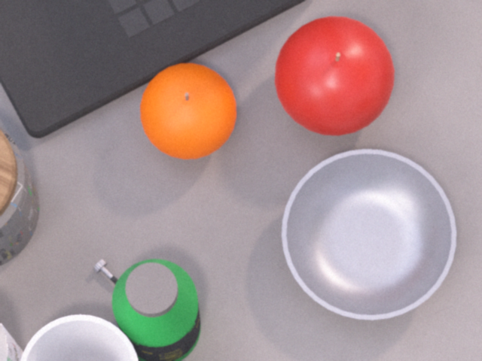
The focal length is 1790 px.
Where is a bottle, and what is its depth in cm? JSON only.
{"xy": [157, 310], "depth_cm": 102.8}
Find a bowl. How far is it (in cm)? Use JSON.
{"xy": [369, 234], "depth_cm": 117.9}
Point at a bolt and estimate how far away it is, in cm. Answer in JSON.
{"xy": [105, 271], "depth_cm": 117.0}
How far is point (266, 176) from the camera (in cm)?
119.3
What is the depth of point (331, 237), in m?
1.179
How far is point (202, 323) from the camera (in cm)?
116.9
